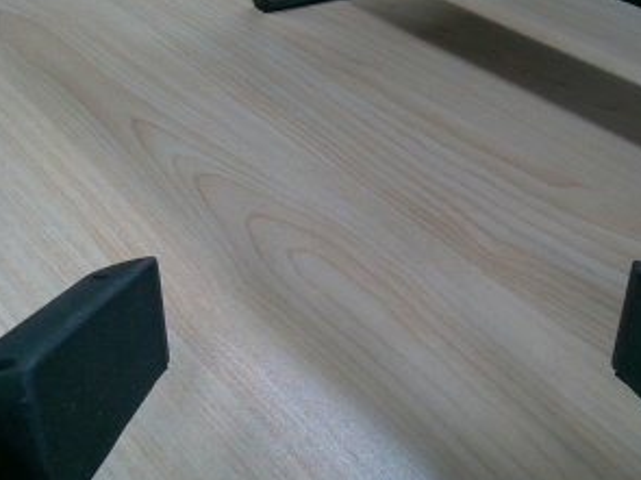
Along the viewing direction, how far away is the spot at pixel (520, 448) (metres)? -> 0.154 metres
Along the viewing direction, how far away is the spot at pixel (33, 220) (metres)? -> 0.210 metres
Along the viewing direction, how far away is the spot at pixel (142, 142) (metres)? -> 0.254 metres
